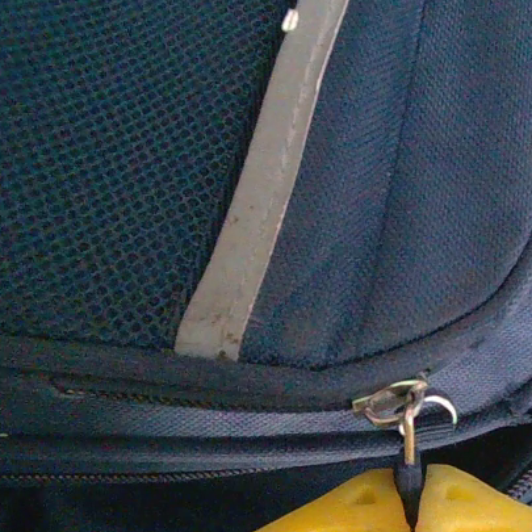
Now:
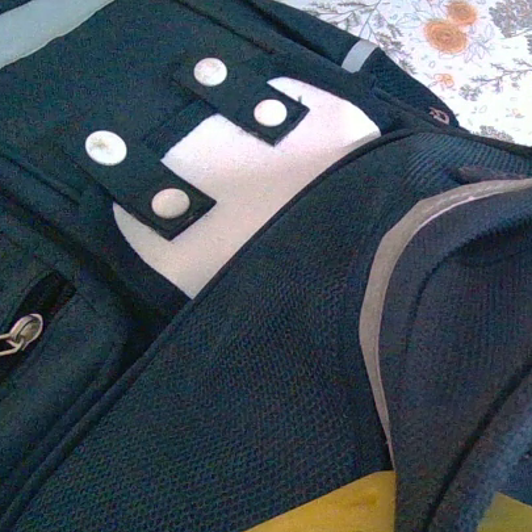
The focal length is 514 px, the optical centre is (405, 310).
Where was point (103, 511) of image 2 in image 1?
out of view
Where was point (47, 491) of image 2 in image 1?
out of view
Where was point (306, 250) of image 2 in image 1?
out of view
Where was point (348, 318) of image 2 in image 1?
out of view
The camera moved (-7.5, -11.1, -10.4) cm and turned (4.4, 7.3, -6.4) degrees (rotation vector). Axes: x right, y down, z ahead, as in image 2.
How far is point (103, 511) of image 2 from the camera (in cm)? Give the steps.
In image 1: out of view, so can't triangulate
Depth ≈ 12.7 cm
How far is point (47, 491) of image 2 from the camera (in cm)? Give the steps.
In image 1: out of view, so can't triangulate
Depth ≈ 13.2 cm
